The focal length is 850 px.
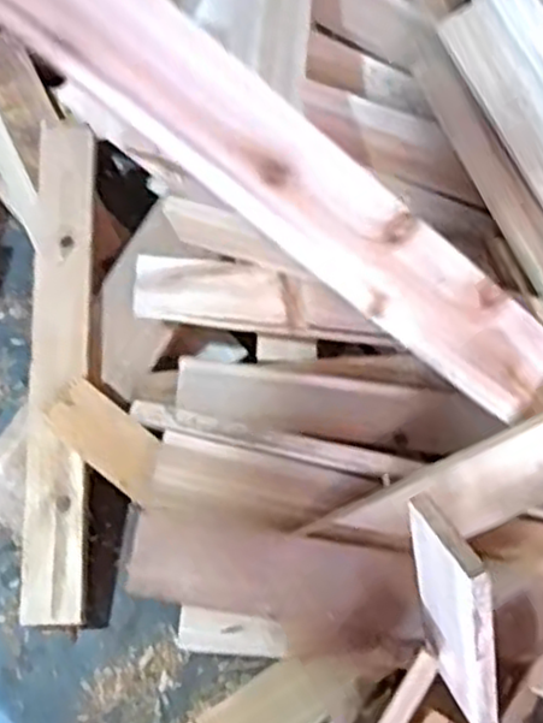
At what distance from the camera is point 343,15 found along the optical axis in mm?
692

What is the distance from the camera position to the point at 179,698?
649 mm

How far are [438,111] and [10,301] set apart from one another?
1.401 ft

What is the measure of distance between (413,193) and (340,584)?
31.8 centimetres

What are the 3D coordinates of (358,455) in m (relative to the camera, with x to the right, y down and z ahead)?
(0.067, 0.073, 0.638)

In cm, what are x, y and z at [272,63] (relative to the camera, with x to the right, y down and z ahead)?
(0.3, -23.0, 67.4)

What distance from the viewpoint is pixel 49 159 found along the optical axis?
780 millimetres

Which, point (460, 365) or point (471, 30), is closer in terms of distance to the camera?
point (460, 365)

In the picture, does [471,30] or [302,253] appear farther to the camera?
[471,30]

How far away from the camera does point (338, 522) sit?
0.625m

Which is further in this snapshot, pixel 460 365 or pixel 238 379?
pixel 238 379

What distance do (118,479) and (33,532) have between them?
0.080 m

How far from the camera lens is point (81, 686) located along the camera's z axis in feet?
2.148

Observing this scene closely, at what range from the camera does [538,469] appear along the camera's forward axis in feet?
1.912

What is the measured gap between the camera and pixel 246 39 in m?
0.680

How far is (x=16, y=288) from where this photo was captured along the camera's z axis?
832mm

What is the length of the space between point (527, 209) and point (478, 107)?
0.090m

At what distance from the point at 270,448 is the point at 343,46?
1.099 feet

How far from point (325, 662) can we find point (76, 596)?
203 mm

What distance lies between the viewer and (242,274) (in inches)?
27.32

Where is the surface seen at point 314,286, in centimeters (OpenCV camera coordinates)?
(3.6, -5.8, 68.2)
